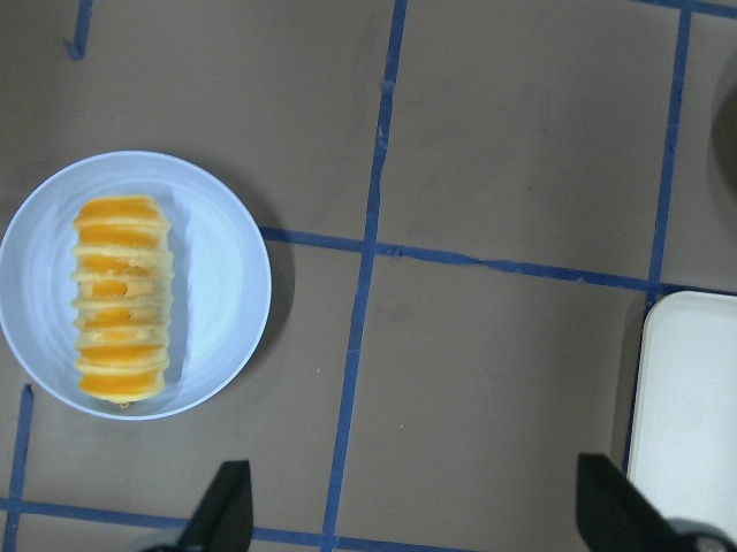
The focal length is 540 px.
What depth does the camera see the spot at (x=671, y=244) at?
Approximately 44.5 cm
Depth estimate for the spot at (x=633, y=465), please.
Approximately 44.0 cm
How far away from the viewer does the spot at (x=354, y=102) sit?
Approximately 42.9 cm
